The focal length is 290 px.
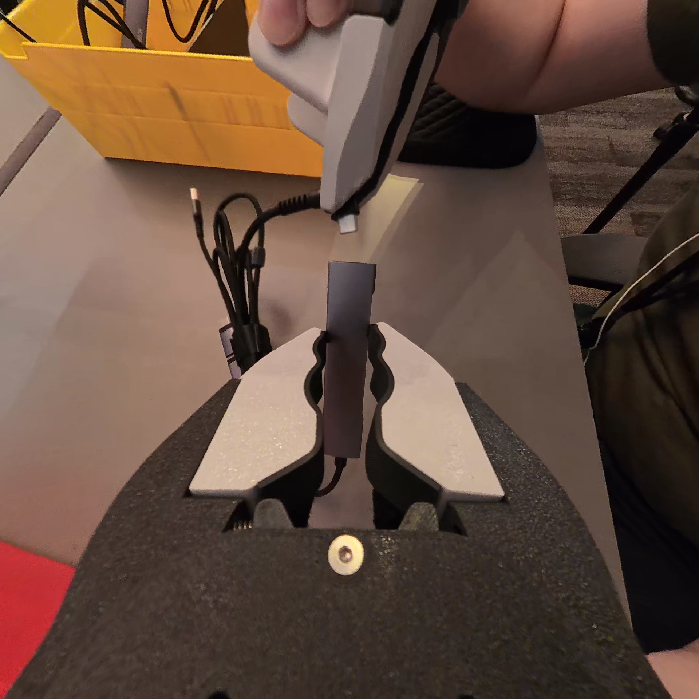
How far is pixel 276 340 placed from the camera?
0.804ft

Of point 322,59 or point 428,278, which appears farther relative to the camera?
point 428,278

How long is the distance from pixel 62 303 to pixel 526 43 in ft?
1.542

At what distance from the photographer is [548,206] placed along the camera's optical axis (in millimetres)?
294

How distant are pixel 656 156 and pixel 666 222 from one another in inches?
19.64

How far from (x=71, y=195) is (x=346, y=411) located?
15.20 inches

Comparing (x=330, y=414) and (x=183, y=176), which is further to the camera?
(x=183, y=176)

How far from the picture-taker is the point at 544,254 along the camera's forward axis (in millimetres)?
272

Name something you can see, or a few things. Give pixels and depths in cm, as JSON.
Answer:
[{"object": "slim dark grey USB hub", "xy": [350, 299], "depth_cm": 13.7}, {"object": "yellow box", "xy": [151, 106], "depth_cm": 26.4}, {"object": "grey table", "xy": [113, 340], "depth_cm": 24.7}]

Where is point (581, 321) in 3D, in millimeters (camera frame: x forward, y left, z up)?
(388, -307, 37)

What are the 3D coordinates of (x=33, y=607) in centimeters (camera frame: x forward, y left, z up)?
(17.6, 19.0, -15.5)

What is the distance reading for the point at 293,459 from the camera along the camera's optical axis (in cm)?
6.9

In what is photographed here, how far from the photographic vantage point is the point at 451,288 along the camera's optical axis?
0.261 m

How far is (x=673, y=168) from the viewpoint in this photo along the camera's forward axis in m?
1.282

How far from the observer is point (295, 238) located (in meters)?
0.285

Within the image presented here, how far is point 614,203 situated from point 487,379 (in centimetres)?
75.4

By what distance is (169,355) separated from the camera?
241 mm

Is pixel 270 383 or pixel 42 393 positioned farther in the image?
pixel 42 393
